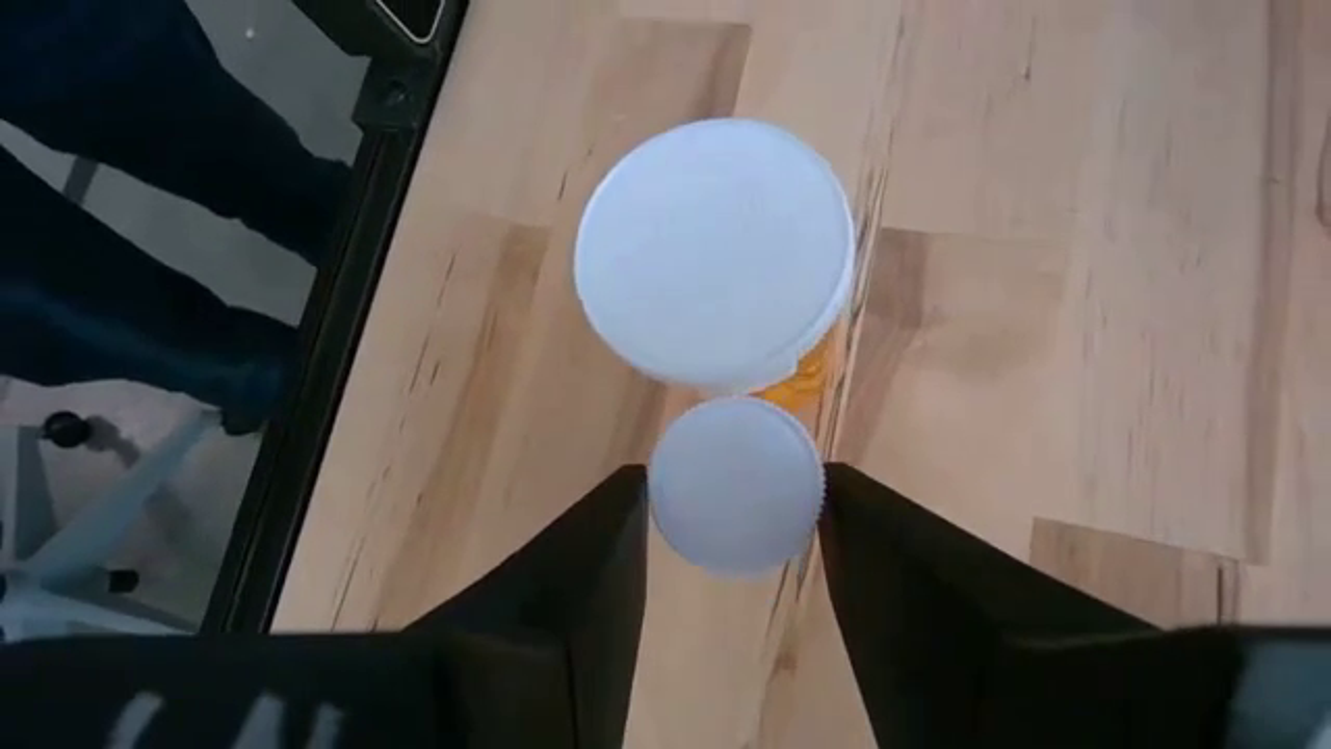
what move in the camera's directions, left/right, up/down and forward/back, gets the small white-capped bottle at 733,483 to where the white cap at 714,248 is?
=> Left 0.003 m, up 0.034 m and forward 0.000 m.
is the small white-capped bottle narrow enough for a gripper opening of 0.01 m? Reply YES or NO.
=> NO.
